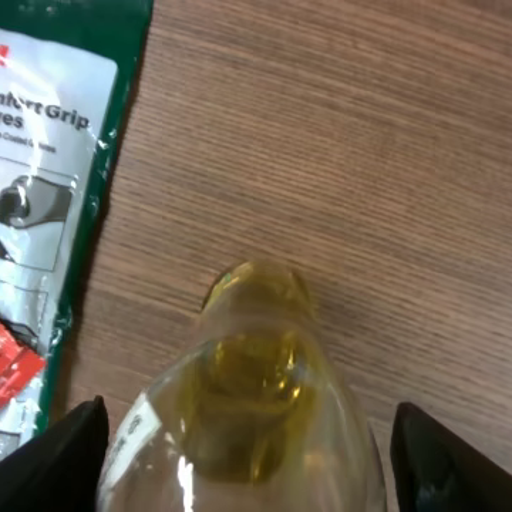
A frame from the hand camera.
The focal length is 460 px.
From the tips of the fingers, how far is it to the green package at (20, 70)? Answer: 15.8 centimeters
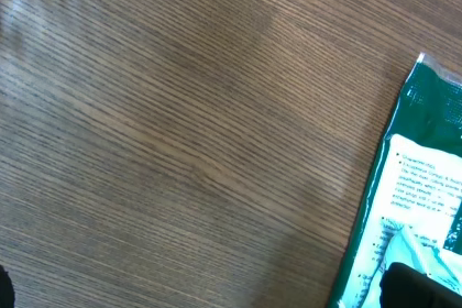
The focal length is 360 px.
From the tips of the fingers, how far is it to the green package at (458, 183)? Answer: 18.5 centimeters
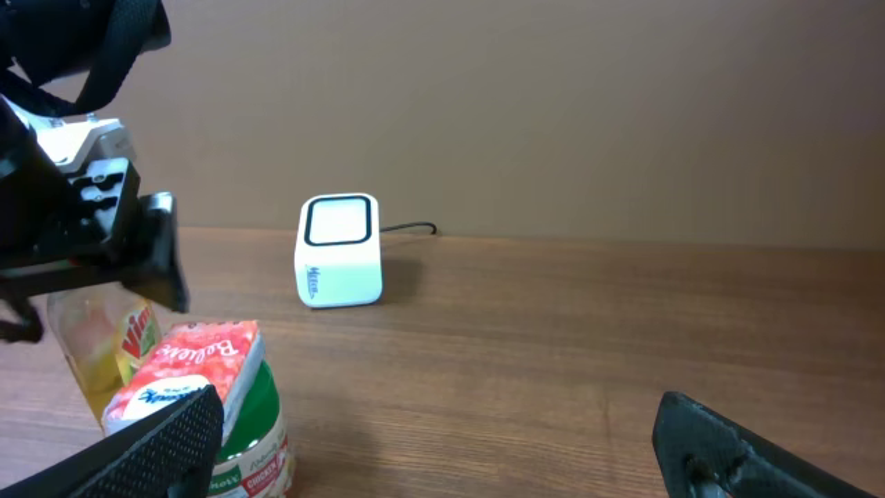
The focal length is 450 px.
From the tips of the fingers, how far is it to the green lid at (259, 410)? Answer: 19.0 centimeters
